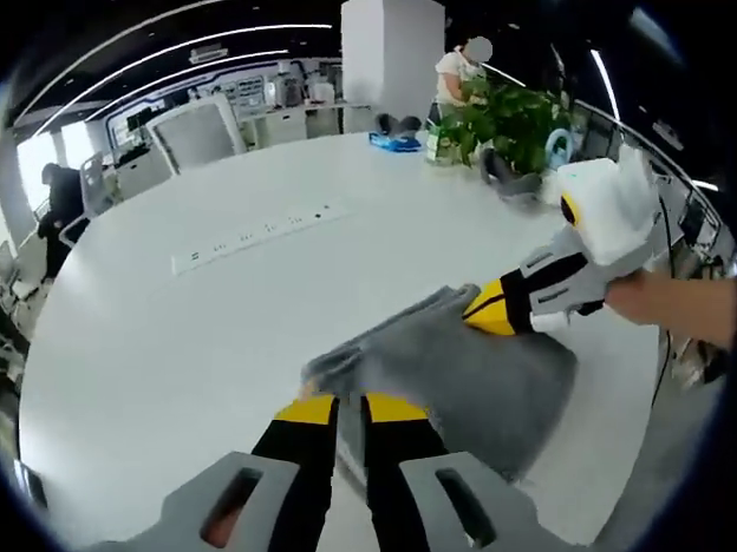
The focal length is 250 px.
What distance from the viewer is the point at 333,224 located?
1.203 ft

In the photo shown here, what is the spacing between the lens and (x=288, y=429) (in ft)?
0.235

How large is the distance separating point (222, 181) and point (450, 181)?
56.6 centimetres

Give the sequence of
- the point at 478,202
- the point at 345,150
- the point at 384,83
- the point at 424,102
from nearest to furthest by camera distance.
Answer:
the point at 478,202, the point at 345,150, the point at 384,83, the point at 424,102

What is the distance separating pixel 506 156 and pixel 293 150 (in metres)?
0.623

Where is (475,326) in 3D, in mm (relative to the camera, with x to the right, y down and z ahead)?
(98, 45, 210)

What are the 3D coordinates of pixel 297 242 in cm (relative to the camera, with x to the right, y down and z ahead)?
(-9.8, -4.6, 33.2)

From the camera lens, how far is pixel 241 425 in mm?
154

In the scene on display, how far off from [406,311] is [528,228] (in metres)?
0.347

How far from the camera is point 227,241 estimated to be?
0.332 m

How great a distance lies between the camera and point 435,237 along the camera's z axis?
35.5cm

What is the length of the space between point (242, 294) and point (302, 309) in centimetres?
7.7

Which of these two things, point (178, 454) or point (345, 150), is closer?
point (178, 454)

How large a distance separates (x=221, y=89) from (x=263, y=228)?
6.459 m

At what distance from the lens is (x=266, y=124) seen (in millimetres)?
1973

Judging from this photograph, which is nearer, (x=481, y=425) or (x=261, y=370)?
(x=481, y=425)

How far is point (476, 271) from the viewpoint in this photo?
0.304 metres

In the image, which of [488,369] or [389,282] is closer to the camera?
[488,369]

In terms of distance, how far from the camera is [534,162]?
0.438m

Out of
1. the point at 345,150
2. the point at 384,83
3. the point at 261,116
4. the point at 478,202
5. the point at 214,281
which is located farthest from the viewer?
the point at 384,83

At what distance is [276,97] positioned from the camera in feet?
8.049

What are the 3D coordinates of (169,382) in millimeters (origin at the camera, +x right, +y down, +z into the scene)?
(-189, 101, 166)

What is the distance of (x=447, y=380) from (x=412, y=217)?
280 mm
